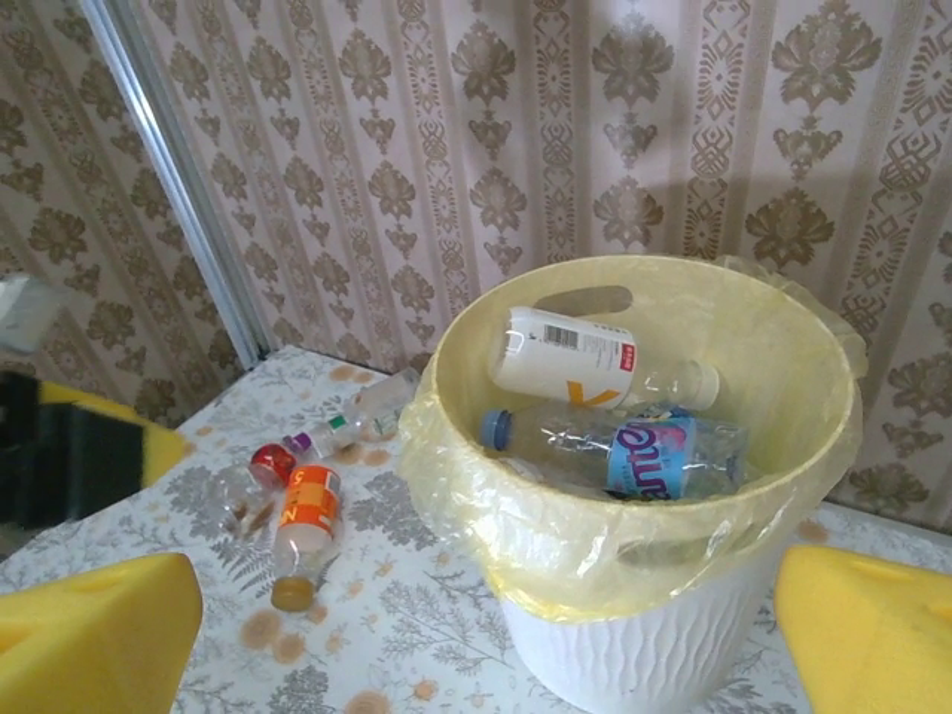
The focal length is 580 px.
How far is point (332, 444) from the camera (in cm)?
72.8
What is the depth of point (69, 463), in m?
0.294
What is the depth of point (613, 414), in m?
0.438
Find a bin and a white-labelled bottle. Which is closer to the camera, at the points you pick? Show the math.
Bin: pixel (629, 598), depth ≈ 31.8 cm
White-labelled bottle: pixel (551, 356), depth ≈ 42.5 cm
Comparison: 31.8 < 42.5
Answer: bin
